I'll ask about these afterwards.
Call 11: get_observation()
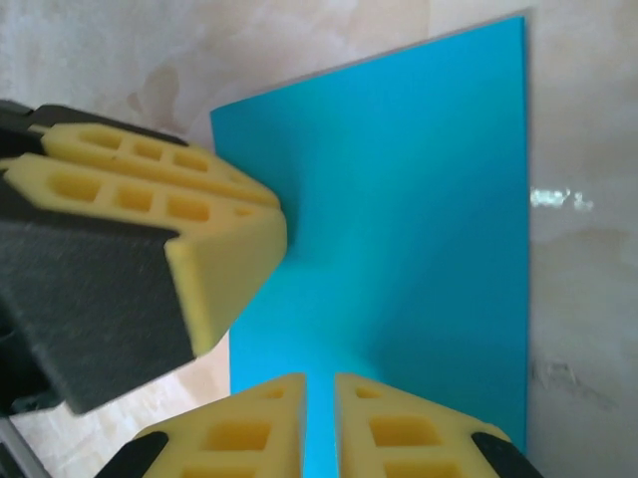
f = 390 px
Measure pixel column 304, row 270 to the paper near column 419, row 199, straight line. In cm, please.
4.1cm
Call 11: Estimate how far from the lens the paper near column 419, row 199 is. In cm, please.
9.2cm
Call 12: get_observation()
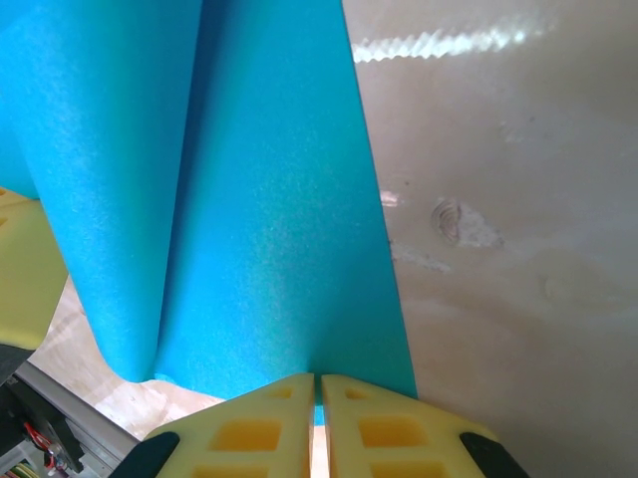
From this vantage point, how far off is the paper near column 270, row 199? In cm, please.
7.3cm
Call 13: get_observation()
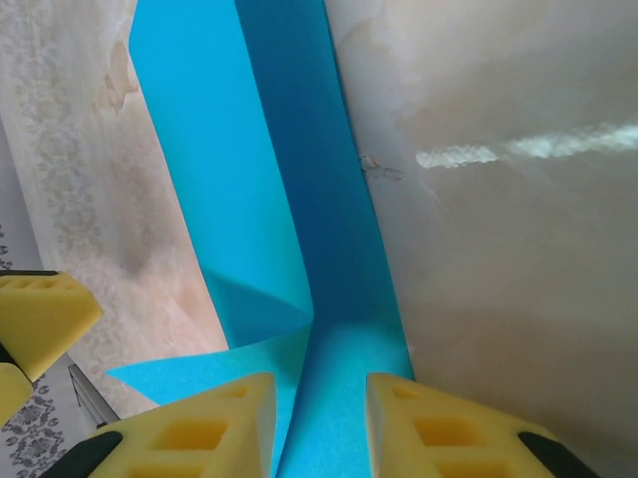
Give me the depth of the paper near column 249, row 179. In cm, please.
11.8cm
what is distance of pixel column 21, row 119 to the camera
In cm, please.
42.6cm
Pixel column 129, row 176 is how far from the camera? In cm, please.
21.2cm
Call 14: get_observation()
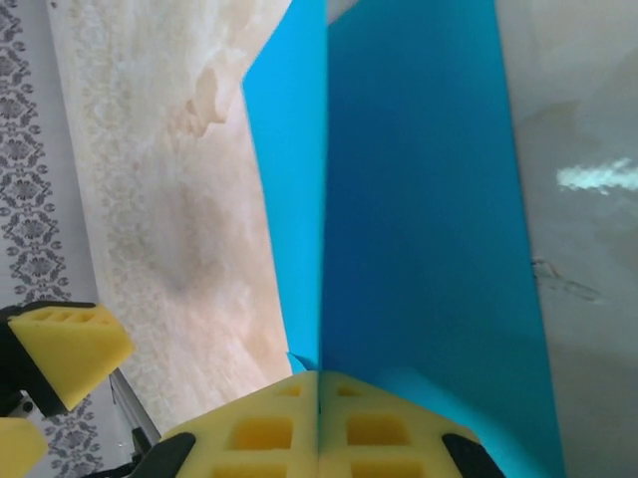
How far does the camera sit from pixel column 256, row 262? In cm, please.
16.5cm
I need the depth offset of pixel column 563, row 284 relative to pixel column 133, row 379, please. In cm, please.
-39.6cm
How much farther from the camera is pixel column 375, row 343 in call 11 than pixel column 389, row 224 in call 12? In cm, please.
4.2cm
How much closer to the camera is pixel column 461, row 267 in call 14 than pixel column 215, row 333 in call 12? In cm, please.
2.0cm
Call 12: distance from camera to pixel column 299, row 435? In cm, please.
6.3cm
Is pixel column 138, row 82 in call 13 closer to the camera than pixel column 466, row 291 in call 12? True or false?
False
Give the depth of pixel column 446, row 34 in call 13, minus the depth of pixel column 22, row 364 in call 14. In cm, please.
-12.1cm
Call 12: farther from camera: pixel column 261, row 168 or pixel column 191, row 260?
Pixel column 191, row 260
